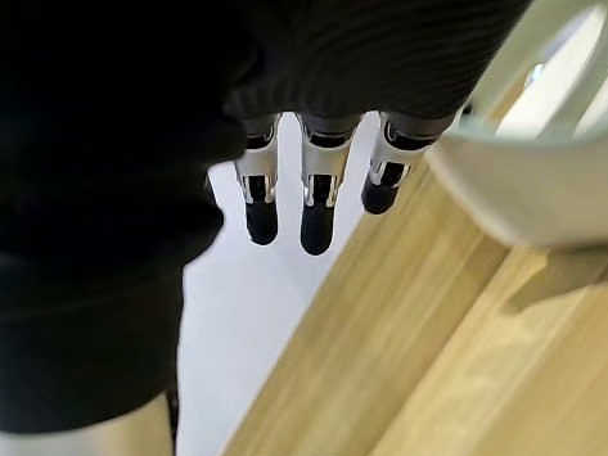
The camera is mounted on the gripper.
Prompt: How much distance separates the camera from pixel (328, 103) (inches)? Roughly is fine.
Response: 3 inches

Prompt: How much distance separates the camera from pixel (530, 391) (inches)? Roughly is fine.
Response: 7 inches

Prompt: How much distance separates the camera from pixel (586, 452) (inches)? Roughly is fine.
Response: 5 inches

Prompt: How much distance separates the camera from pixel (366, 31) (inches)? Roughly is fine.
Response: 2 inches

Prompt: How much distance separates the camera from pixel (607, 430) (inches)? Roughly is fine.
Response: 5 inches

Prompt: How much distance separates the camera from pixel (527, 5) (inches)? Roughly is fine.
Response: 3 inches

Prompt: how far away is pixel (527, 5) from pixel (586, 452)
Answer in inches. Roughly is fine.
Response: 6 inches

